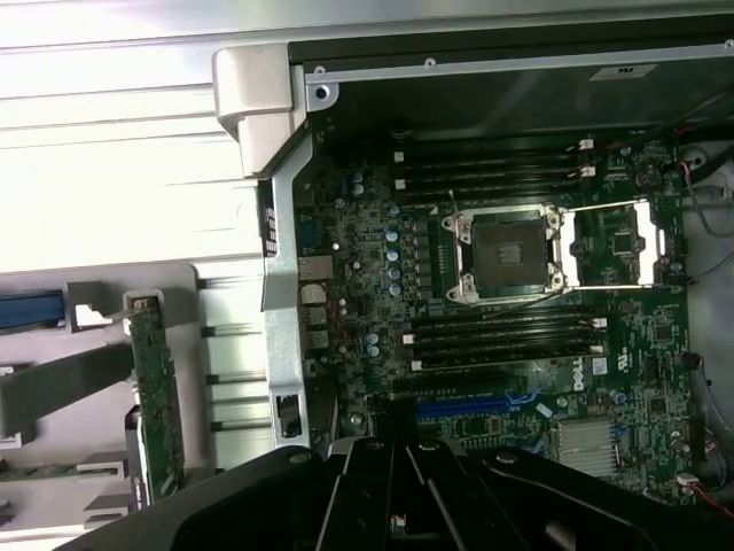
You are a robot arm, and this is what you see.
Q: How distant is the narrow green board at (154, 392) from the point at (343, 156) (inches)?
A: 8.5 inches
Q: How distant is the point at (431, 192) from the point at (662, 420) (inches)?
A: 10.2 inches
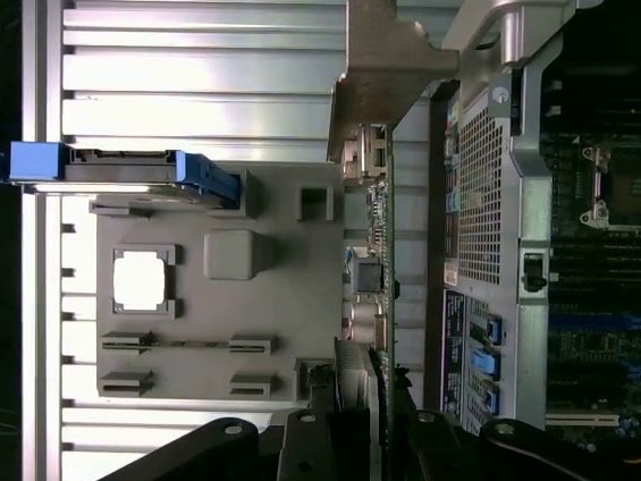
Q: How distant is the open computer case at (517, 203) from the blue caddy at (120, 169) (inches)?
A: 8.3 inches
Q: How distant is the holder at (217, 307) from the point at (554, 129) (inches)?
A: 12.8 inches
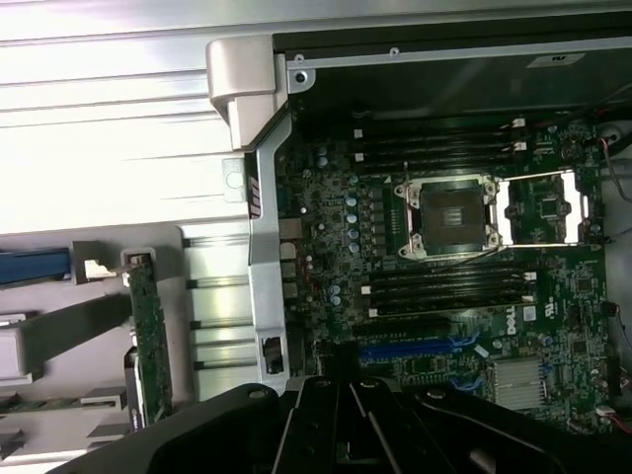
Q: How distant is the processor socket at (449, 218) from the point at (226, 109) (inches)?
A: 8.8 inches
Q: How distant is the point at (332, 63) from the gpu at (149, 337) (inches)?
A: 9.6 inches
